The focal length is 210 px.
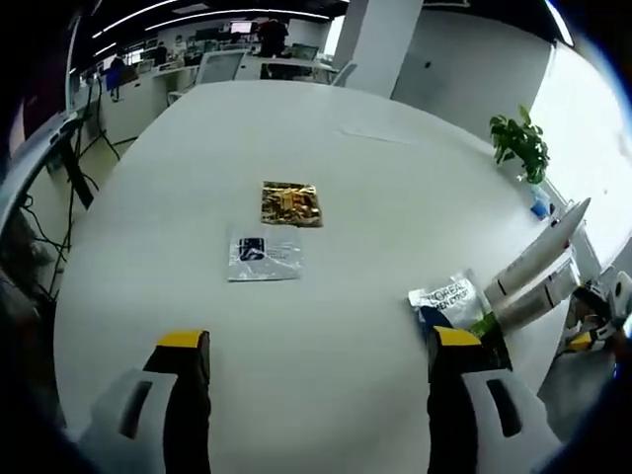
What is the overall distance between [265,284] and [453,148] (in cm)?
72.9

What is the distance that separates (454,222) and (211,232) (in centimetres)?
32.5

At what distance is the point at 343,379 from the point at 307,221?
152 mm

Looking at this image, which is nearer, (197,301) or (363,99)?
(197,301)

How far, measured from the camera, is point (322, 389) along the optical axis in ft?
0.387

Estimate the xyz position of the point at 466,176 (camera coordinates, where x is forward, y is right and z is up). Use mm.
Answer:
(422, 375, 153)

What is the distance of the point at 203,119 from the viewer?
0.346 m

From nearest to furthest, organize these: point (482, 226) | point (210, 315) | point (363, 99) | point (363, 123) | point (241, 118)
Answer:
point (210, 315)
point (482, 226)
point (241, 118)
point (363, 123)
point (363, 99)

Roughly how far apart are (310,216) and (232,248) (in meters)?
0.087

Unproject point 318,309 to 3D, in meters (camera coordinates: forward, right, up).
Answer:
(0.158, -0.001, -0.058)

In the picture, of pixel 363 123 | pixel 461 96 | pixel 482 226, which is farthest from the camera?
pixel 461 96

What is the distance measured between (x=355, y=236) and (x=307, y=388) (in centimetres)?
15.1

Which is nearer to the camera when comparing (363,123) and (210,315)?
(210,315)

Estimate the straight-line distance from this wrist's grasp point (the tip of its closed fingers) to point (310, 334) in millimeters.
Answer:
31

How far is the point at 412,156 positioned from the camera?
0.390 meters

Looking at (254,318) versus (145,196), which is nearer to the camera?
(254,318)

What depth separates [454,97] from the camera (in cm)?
190.9

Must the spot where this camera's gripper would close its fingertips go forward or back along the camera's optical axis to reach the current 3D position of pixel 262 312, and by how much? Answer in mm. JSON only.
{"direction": "forward", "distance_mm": 23}

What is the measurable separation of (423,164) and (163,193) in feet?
1.498

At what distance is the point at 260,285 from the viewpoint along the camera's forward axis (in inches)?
6.36

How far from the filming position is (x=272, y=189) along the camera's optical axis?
235 millimetres

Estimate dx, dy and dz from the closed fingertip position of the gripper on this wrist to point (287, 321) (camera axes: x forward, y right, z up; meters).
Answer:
(0.023, -0.022, -0.014)

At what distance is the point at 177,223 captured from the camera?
179 millimetres

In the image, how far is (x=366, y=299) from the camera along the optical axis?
0.560 ft

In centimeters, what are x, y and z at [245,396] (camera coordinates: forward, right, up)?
(10.4, -5.1, -10.9)

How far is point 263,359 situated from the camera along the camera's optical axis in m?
0.125

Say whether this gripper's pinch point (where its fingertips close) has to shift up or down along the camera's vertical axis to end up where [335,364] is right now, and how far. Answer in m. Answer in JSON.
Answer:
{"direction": "down", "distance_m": 0.044}
